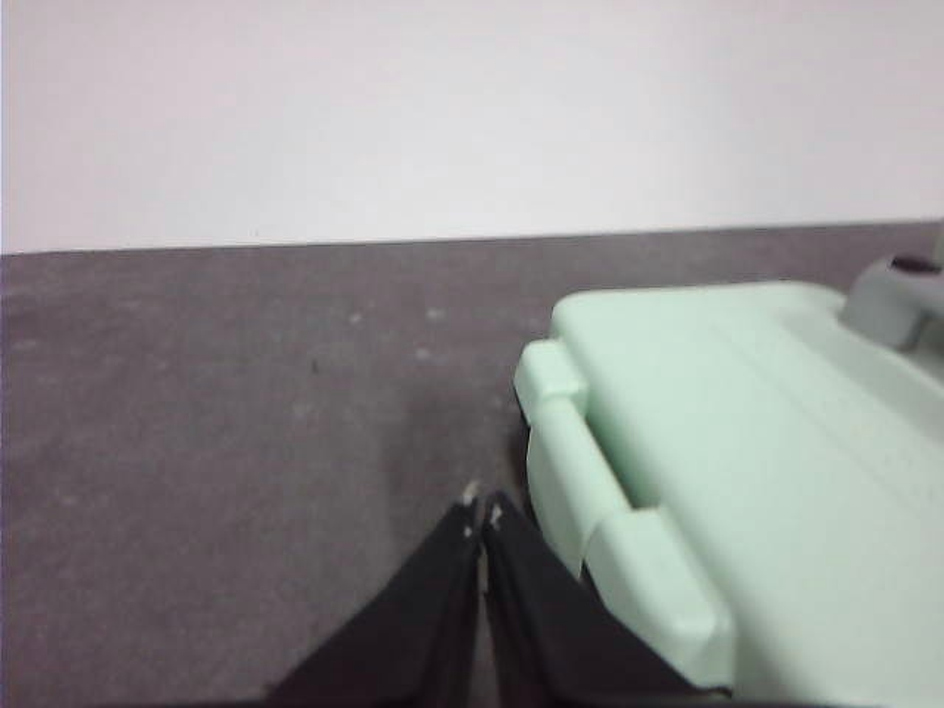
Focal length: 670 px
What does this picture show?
It shows a pale green, rounded plastic-looking object on a dark grey-brown surface, with a plain pale background behind and dark gripper fingers at the bottom edge.
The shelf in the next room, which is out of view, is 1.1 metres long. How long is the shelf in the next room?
The shelf in the next room is 1.1 metres long.
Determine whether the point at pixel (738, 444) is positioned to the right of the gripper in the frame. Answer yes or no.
yes
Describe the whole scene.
A dark, slightly speckled surface stretches back to a plain whitish background. A large pale green object with rounded edges and a raised bar along its side fills the right part of the view, with a grey part at the far right. The dark fingers of a gripper poke up from the bottom edge.
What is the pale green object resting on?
The pale green object is on the dark grey-brown surface.
